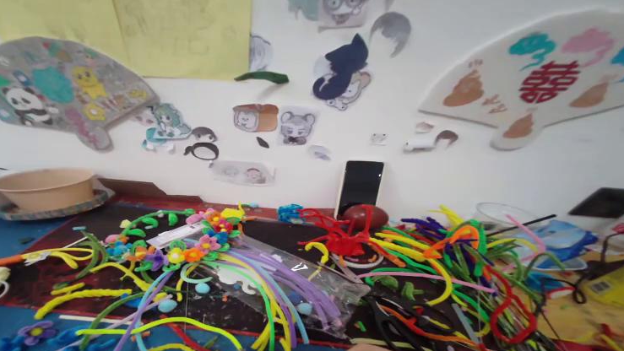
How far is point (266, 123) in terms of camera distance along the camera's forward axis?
0.531 meters

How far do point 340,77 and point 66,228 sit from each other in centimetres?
58.7

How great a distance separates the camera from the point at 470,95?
53.3 cm

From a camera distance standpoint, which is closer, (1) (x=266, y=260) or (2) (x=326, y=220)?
(1) (x=266, y=260)

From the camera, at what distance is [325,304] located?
0.304m

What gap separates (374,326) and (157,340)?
0.262m

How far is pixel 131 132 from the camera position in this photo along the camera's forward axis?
0.518m

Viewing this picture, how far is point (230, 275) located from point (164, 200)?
1.164 ft

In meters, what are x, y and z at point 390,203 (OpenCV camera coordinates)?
(0.169, 0.086, 0.626)

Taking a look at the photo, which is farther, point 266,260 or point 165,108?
point 165,108

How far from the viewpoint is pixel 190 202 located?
60.0 centimetres

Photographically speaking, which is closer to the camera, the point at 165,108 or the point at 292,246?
the point at 292,246

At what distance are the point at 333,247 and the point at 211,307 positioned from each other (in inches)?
8.99

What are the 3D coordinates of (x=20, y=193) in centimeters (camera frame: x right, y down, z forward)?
(-53.9, 3.1, 41.6)

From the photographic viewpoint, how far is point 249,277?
0.343m

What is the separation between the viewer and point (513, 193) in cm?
65.2

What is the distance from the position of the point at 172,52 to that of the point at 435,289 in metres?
0.624

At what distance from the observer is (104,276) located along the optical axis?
1.026 ft

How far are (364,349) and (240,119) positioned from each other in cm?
49.5

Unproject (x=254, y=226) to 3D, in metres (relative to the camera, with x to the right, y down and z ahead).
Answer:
(-0.109, 0.126, 0.493)

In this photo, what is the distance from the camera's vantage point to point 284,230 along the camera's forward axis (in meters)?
0.491
